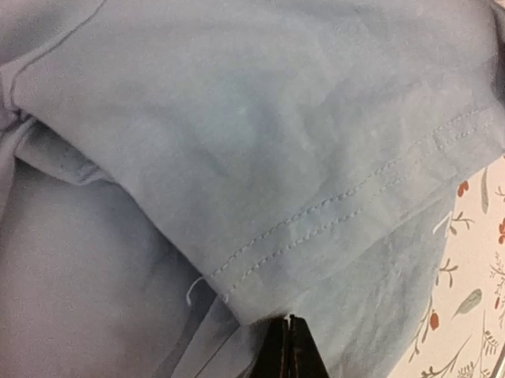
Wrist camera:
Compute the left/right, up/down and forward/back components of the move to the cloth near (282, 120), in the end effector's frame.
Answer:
0.002 m left / 0.062 m up / 0.027 m forward
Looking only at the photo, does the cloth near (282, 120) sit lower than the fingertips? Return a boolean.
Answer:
False
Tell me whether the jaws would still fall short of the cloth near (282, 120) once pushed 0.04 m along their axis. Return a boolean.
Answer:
False
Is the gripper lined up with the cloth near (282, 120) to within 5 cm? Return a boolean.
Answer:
False
